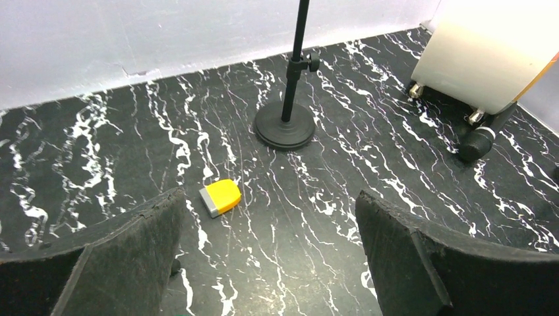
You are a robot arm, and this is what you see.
In this image, the depth of the small yellow block is roughly 16.3 inches.
The real-world width of the small yellow block is close to 2.1 inches.
